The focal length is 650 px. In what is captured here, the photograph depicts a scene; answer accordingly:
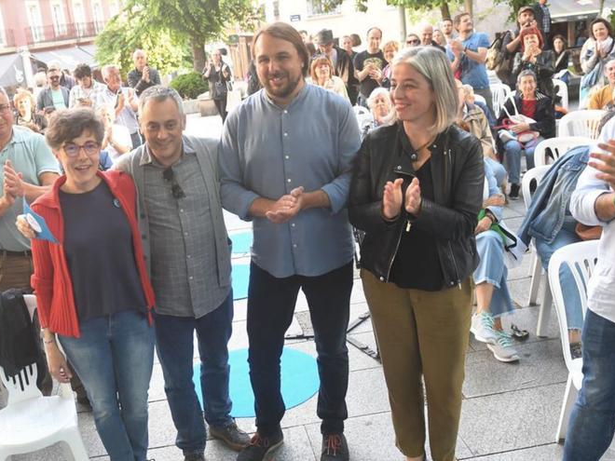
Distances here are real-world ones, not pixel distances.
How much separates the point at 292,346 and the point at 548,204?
1773mm

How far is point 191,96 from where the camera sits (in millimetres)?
19322

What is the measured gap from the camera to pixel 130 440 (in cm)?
269

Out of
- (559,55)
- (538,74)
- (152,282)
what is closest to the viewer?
(152,282)

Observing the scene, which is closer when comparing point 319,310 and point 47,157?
point 319,310

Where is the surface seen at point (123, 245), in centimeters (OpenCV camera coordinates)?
(-68, 6, 245)

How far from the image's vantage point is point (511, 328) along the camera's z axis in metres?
3.96

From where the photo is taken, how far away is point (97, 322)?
248 cm

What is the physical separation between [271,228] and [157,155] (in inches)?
20.9

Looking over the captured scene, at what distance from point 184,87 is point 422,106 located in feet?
58.7

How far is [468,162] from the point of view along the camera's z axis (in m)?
2.28

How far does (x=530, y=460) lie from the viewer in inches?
109

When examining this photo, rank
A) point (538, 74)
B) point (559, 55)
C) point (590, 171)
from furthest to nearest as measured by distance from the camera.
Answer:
point (559, 55) > point (538, 74) > point (590, 171)

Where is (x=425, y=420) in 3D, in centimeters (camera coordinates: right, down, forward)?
(53, 85, 289)

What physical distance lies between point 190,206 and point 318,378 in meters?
1.54

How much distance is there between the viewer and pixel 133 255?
251 cm

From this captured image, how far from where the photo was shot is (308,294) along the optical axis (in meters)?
2.71

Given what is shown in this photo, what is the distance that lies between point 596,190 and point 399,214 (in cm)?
66

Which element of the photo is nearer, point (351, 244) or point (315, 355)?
point (351, 244)

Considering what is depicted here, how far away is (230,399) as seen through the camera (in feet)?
10.7

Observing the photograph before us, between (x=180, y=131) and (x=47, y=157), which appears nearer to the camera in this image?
(x=180, y=131)

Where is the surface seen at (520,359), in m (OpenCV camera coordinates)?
(1.21, 0.73, 3.64)

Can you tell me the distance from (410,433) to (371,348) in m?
1.32
